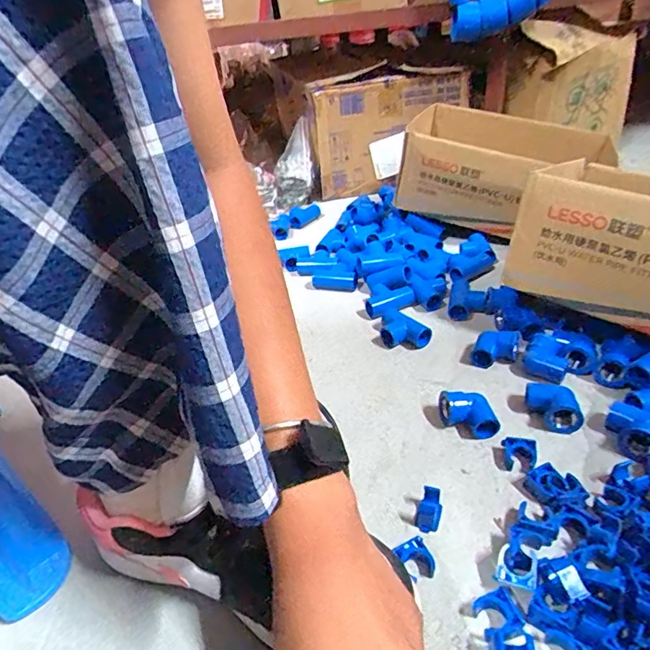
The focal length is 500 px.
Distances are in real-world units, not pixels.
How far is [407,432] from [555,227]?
0.839ft

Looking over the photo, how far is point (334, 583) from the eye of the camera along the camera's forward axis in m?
0.248

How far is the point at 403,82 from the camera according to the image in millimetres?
972

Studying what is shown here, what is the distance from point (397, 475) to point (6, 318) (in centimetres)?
35.3

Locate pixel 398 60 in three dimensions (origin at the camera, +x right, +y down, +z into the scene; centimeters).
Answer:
(13.9, -50.5, 95.6)

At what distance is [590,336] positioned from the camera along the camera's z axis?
1.766 feet

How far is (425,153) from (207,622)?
25.79 inches

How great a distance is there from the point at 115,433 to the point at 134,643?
184mm

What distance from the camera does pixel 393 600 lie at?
258 millimetres

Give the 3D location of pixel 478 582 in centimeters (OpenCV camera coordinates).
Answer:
(11.0, 18.5, 35.9)

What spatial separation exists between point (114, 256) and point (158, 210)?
0.160 ft

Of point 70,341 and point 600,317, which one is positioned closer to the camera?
point 70,341

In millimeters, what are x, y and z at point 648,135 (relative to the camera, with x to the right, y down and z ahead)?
(691, -404, 1071)

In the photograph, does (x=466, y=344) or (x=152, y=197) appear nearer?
(x=152, y=197)

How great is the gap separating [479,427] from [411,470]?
0.254 feet

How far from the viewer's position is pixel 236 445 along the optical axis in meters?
0.201

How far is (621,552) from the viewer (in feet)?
1.154

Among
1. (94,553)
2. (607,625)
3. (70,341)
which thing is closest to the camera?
(70,341)

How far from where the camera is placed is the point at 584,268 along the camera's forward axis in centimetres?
50.5

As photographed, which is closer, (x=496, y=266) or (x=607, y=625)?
(x=607, y=625)

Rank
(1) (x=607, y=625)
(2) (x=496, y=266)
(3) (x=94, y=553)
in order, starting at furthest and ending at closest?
(2) (x=496, y=266) > (3) (x=94, y=553) > (1) (x=607, y=625)

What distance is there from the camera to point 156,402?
269 mm

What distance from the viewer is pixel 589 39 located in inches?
34.63
